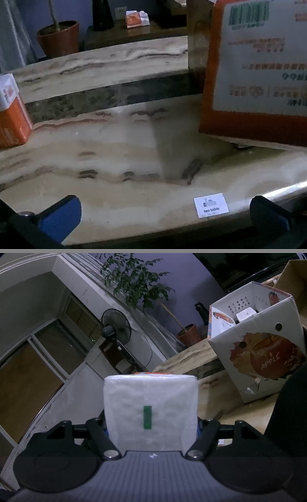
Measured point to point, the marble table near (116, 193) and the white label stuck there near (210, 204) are 13.6 cm apart.
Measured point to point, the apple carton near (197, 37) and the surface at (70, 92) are 33.3 cm apart.
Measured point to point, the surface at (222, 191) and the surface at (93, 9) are 138.9 cm apart.
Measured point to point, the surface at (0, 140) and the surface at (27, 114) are 7.9 cm apart.
